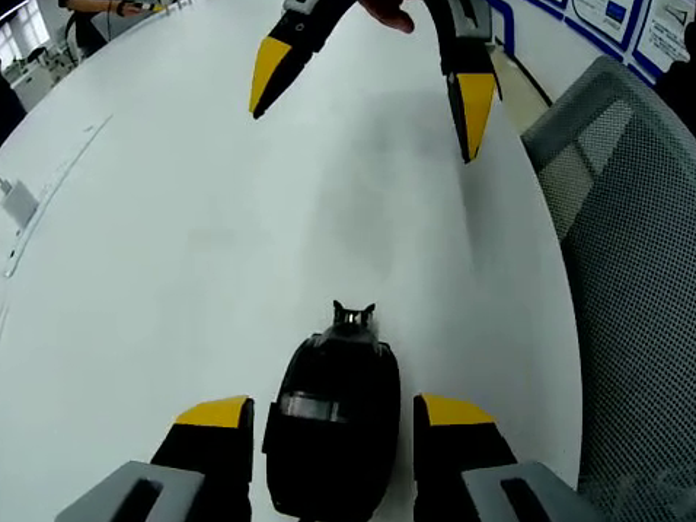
<question>Would the spot at <522, 410> be farther from the viewpoint than the spot at <555, 107>? (Y/N)</question>
<answer>N</answer>
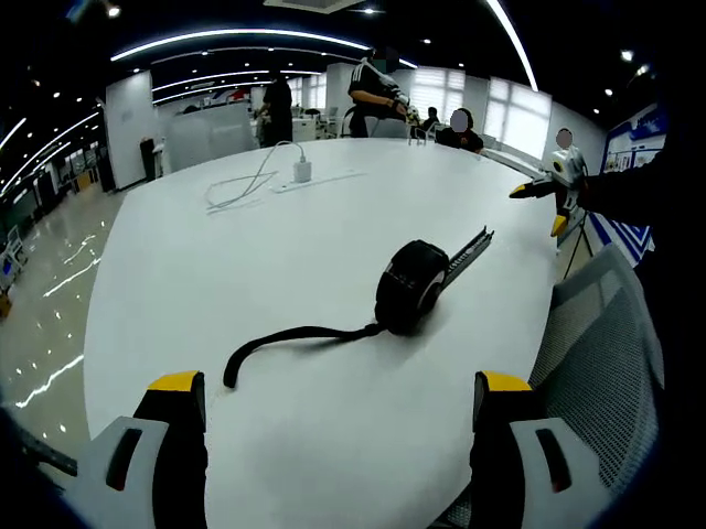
<question>Would the spot at <457, 192> be farther from the viewpoint than the spot at <385, 363>? (Y/N)</question>
<answer>Y</answer>
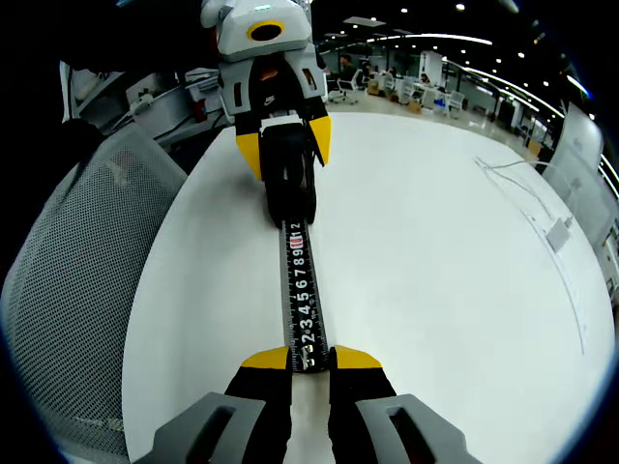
<question>Would the spot at <396, 200> be farther from the viewpoint than the spot at <454, 153>? (Y/N)</question>
<answer>N</answer>
